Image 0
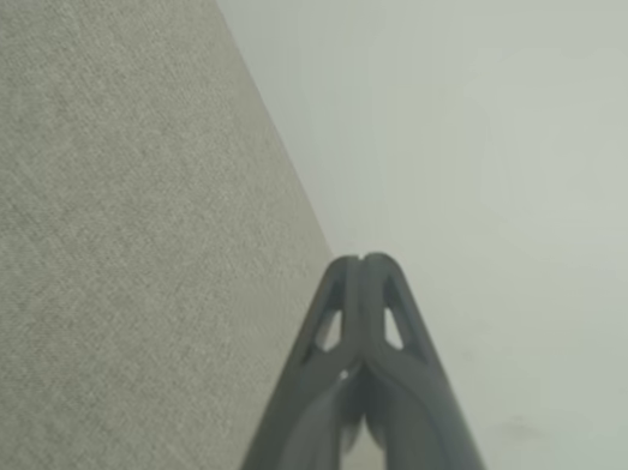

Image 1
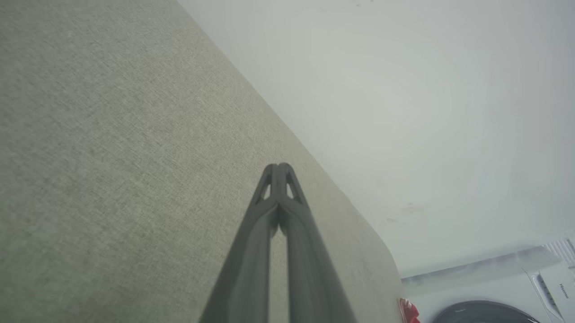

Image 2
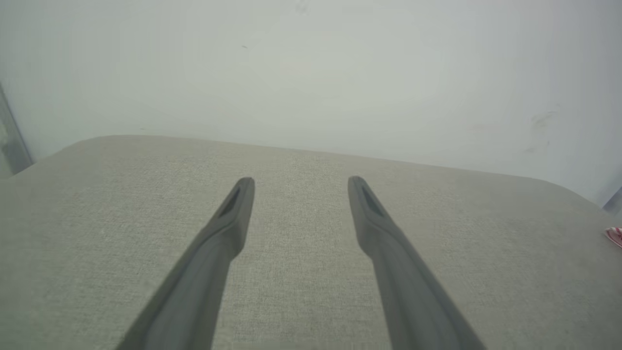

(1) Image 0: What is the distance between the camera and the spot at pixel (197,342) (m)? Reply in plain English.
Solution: Estimated at 0.270 m.
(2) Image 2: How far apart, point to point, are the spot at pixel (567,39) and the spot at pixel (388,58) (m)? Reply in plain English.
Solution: Approximately 0.454 m.
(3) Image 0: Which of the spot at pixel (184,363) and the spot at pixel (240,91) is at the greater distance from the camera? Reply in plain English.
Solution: The more distant is the spot at pixel (240,91).
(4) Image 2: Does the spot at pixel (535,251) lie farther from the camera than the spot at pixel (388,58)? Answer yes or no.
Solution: no
